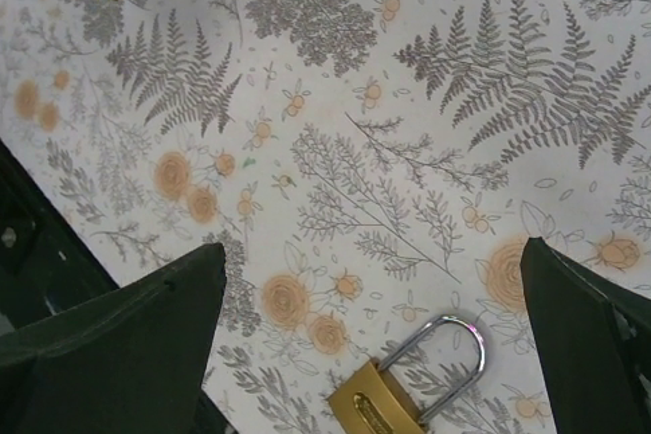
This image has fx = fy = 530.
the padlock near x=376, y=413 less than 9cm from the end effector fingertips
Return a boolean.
False
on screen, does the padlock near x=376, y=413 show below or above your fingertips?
Below
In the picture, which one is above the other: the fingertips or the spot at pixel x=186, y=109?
The spot at pixel x=186, y=109
